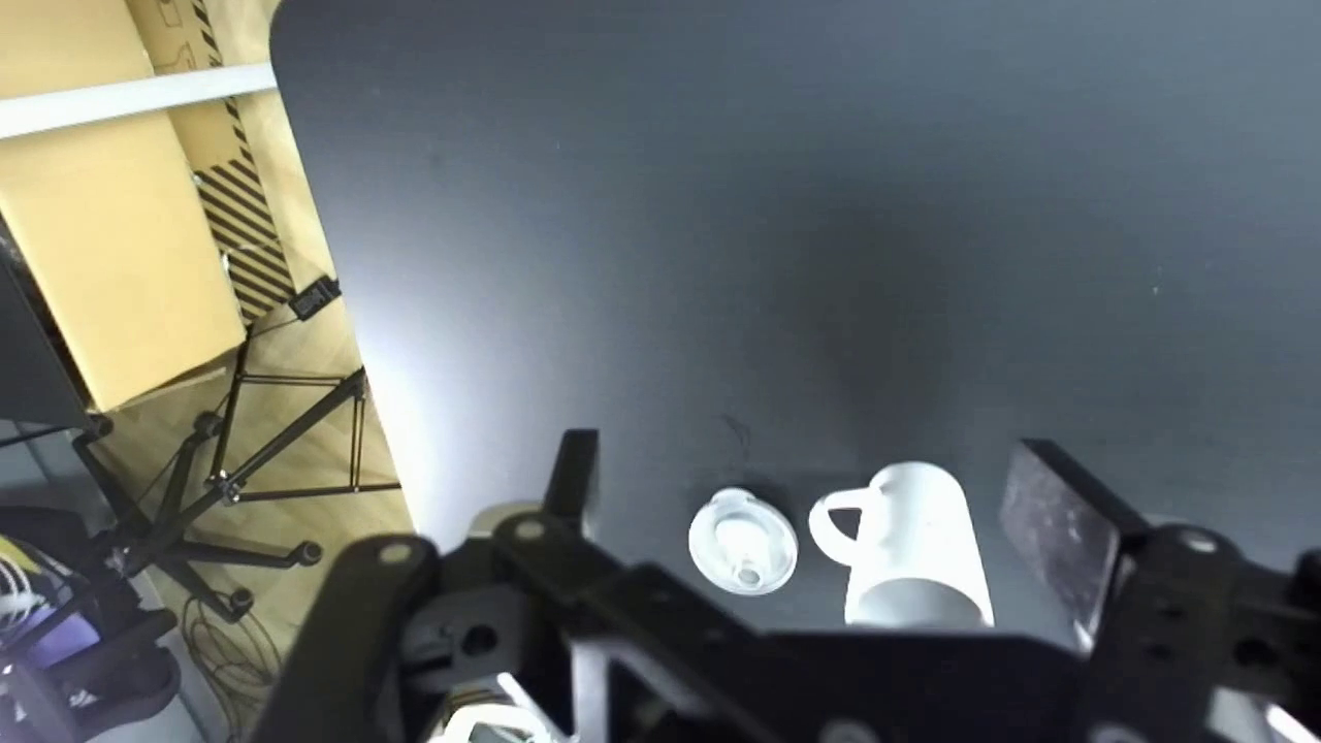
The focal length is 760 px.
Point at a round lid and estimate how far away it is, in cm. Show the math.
Position in the image: (740, 532)
Edges: (696, 514), (789, 576)
Span in the image = sqrt((789 - 696)^2 + (576 - 514)^2) = 112 px
Physical span: about 9.1 cm
Depth = focal length * physical span / span in the image = 760 * 9.1 / 112 = 61.8 cm
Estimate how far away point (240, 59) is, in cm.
140.6
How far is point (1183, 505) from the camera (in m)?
0.51
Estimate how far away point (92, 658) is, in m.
1.55
